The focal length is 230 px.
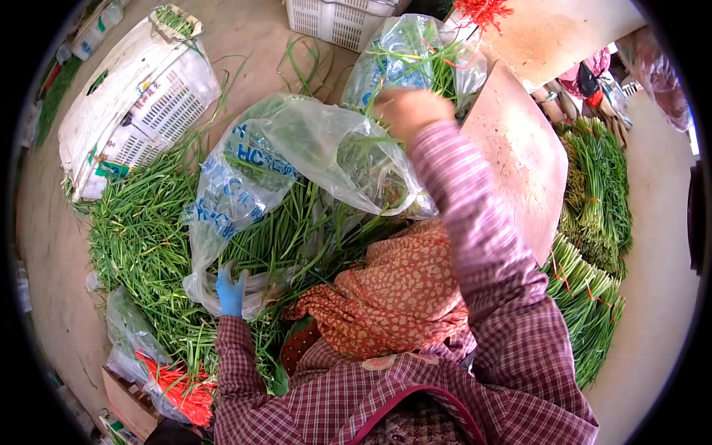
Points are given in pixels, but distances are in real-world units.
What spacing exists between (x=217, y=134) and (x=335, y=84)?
0.471 m

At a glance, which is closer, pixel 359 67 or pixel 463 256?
pixel 463 256

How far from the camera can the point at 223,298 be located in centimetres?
40.7

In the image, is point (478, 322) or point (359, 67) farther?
point (359, 67)

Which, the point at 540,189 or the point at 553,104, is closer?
the point at 540,189

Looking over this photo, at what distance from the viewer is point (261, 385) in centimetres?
33.3

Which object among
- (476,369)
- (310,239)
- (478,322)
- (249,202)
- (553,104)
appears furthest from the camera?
(553,104)

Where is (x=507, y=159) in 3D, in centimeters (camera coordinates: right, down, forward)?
(33.0, -12.7, 41.5)

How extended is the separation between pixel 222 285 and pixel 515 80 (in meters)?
0.934

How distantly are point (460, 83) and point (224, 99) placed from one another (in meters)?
0.801

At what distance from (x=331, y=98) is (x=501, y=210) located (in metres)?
0.705

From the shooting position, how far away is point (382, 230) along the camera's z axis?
0.637 metres

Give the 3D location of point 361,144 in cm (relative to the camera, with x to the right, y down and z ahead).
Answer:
(0.7, -15.5, 46.8)

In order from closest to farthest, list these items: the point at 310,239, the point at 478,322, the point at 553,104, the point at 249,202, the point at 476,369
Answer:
the point at 476,369
the point at 478,322
the point at 249,202
the point at 310,239
the point at 553,104

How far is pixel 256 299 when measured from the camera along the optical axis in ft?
1.740

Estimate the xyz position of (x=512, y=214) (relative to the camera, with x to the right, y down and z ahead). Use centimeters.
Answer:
(33.4, -0.7, 41.2)

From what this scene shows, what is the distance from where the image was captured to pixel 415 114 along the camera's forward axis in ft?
0.774

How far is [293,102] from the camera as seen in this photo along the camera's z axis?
1.651ft

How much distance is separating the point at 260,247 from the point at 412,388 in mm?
537

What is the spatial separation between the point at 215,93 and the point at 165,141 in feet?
0.814

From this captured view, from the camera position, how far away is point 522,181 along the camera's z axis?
42.8 centimetres

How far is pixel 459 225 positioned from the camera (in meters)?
0.239

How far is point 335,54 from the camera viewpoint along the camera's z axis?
74.5 centimetres
